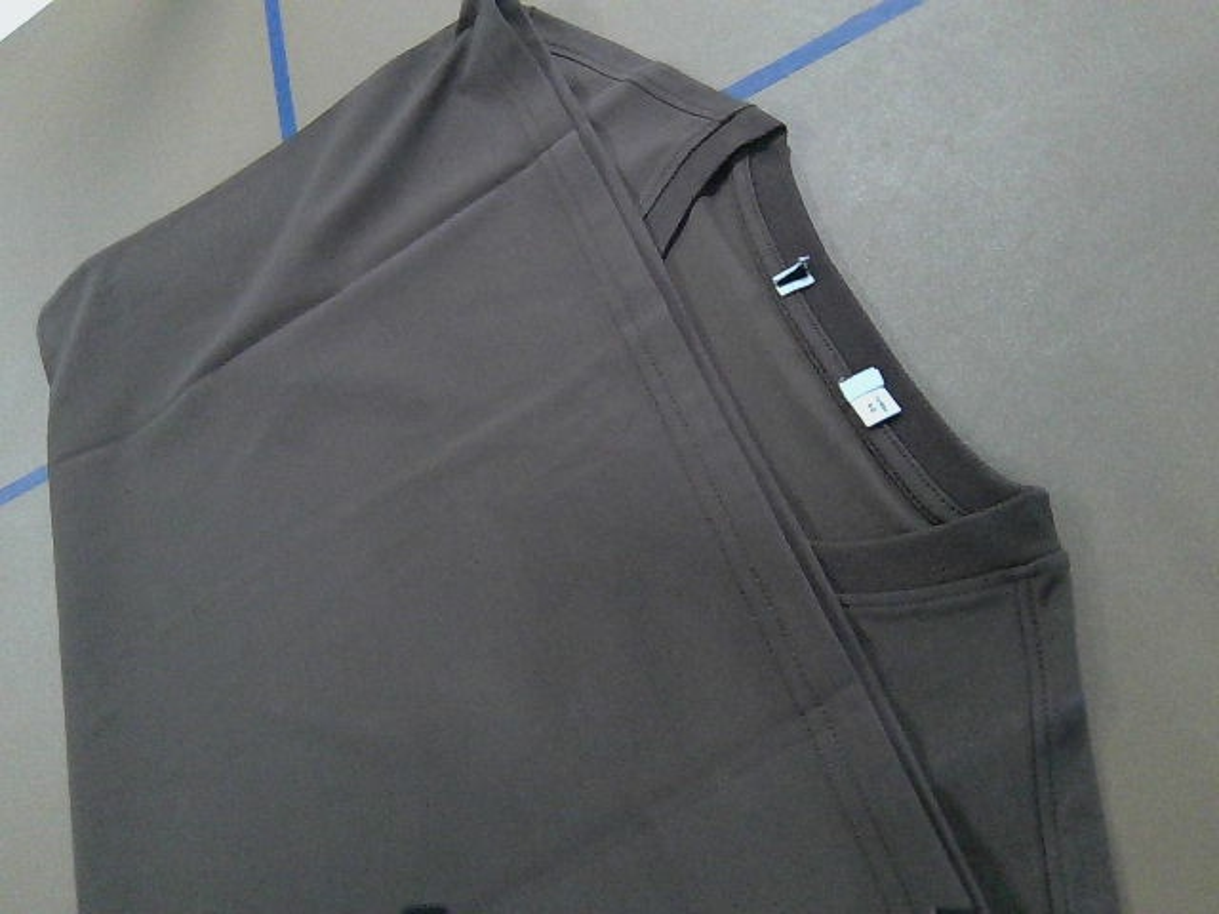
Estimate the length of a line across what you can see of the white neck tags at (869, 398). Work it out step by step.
Real size ≈ 1.9 cm
Edge pixels: (855, 373), (882, 421)
Size in pixels = √((882 − 855)² + (421 − 373)²) = 55 px
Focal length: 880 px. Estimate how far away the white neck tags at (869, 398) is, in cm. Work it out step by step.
Distance from the camera = focal length × real size ÷ size in pixels = 880 × 1.9 ÷ 55 = 30.4 cm
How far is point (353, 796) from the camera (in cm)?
31.6
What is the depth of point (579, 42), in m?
0.398
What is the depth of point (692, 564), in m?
0.294
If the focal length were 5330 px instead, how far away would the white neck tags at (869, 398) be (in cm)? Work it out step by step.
Distance from the camera = focal length × real size ÷ size in pixels = 5330 × 1.9 ÷ 55 = 184.1 cm
